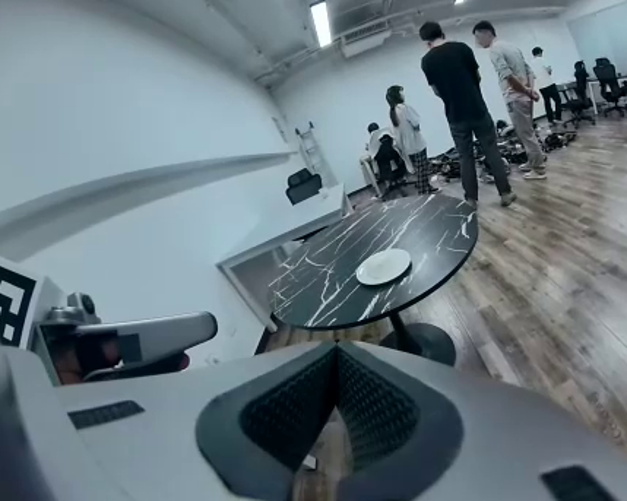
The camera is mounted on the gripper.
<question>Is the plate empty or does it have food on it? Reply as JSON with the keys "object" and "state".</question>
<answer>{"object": "plate", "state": "empty"}</answer>
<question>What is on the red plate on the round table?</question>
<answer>The plate is white, and it looks empty.</answer>
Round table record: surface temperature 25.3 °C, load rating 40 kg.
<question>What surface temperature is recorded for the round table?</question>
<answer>25.3 °C</answer>
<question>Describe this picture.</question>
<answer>A gripper camera looks toward a round black marble-patterned table with a white plate on it, in a white-walled room with a wood-look floor where several people stand in the background.</answer>
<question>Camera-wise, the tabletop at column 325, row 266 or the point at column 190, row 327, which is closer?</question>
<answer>The point at column 190, row 327 sits closer.</answer>
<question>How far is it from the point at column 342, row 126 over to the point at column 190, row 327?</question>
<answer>Somewhere around 5.05 meters.</answer>
